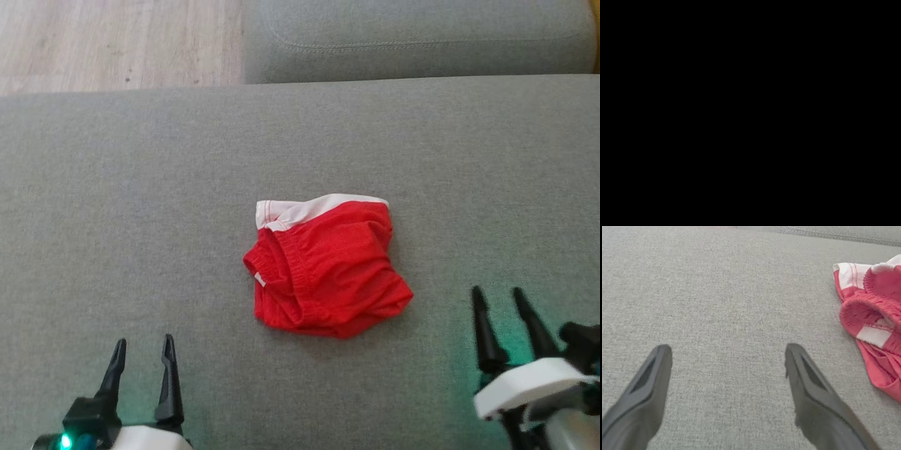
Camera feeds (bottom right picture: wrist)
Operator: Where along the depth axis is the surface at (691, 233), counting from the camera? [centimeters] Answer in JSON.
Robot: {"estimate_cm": 35.7}
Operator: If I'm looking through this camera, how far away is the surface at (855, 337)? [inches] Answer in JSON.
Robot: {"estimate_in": 8.6}
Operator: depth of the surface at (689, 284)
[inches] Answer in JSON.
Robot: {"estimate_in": 9.9}
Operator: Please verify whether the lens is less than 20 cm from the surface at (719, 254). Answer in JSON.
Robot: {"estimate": false}
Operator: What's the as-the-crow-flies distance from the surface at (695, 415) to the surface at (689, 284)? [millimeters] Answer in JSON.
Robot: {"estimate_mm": 132}
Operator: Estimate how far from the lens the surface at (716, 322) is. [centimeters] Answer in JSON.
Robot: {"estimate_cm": 21.6}
